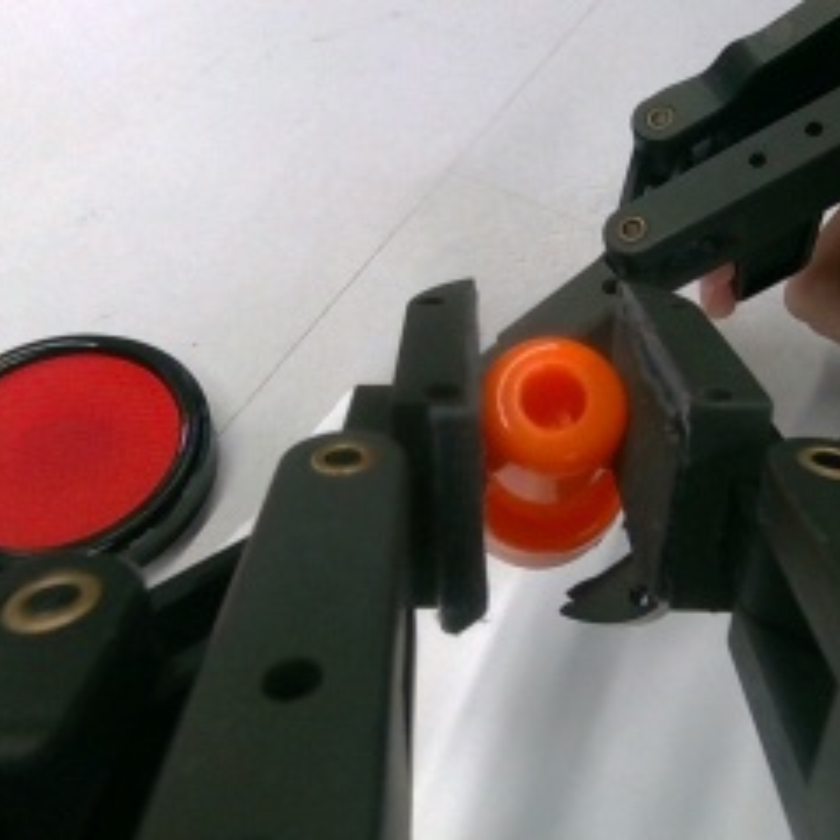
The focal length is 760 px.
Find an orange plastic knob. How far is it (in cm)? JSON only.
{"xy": [551, 386], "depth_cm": 10.7}
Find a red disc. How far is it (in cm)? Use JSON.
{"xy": [57, 446], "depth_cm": 18.1}
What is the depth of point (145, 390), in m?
0.192
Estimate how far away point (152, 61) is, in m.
0.292
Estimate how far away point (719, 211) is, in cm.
13.1
